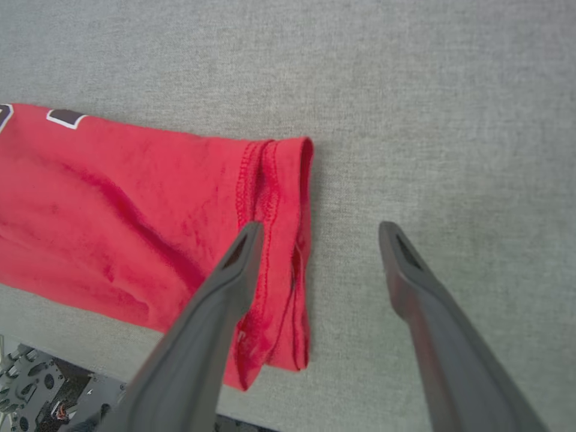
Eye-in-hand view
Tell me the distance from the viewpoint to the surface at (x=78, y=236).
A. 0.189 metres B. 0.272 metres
A.
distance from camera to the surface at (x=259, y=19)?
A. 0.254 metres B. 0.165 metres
B.
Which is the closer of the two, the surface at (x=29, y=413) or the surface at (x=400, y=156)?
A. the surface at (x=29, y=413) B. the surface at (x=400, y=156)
B.
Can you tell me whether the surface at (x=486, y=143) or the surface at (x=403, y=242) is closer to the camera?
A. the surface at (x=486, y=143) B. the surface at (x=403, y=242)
B.
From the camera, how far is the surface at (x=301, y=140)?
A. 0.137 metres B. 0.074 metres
A.
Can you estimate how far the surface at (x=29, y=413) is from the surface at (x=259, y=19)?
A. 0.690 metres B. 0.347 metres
A.
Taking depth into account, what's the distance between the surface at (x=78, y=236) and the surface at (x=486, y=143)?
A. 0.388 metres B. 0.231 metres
B.
